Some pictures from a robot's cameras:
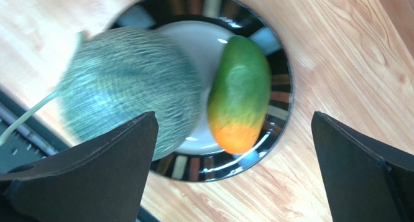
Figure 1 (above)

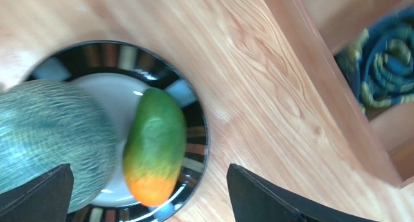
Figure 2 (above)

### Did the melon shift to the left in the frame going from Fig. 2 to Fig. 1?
no

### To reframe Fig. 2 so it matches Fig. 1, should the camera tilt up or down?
down

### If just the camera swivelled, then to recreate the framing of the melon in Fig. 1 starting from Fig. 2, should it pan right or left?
left

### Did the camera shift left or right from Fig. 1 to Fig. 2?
right

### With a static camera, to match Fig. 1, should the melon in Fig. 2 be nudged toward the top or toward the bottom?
toward the top

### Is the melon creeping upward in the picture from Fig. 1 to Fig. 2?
no

